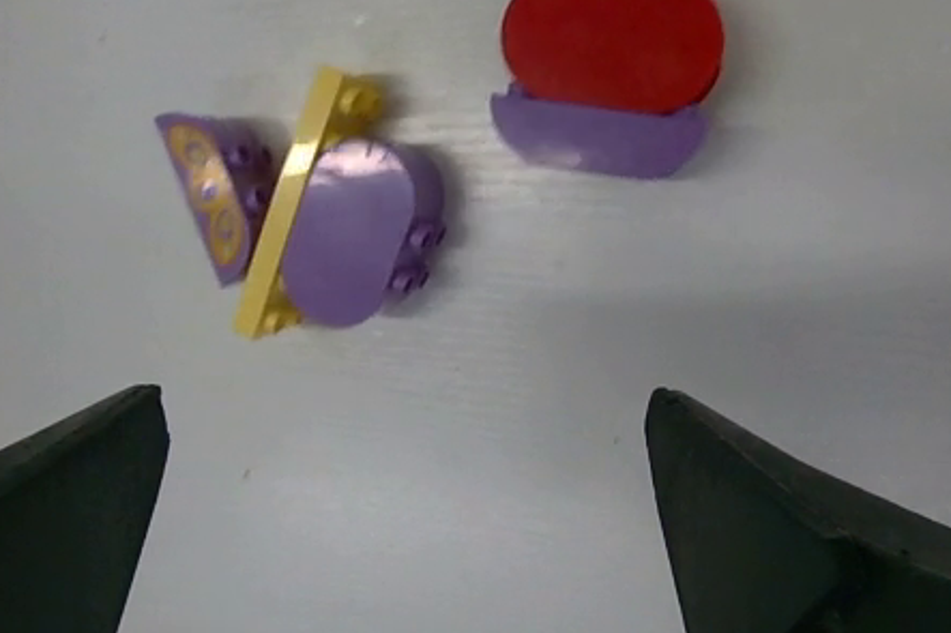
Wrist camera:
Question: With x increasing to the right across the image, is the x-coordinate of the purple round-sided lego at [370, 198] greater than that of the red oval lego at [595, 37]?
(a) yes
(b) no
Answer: b

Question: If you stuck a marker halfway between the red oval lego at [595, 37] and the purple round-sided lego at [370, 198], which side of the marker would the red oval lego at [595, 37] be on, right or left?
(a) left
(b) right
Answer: b

